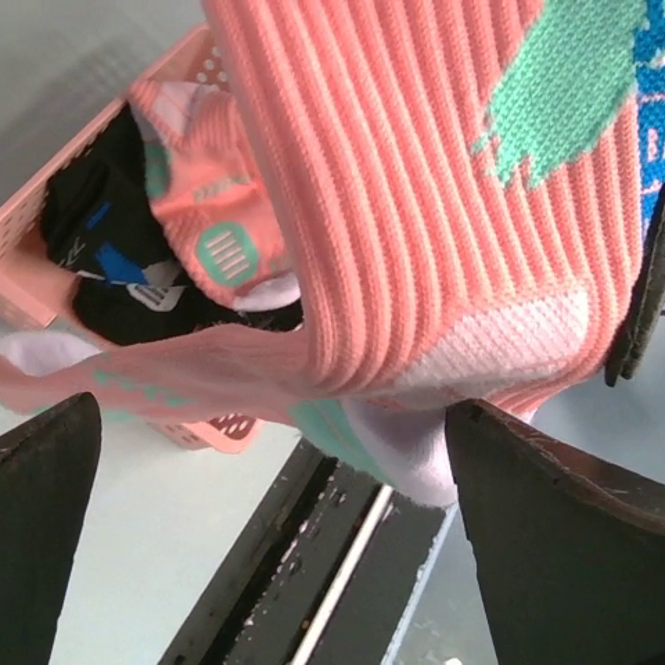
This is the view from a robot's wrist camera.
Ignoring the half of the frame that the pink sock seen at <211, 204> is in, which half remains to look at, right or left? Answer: right
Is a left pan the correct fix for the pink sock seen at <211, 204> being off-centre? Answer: yes
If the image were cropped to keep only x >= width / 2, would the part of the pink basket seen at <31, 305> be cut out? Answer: yes
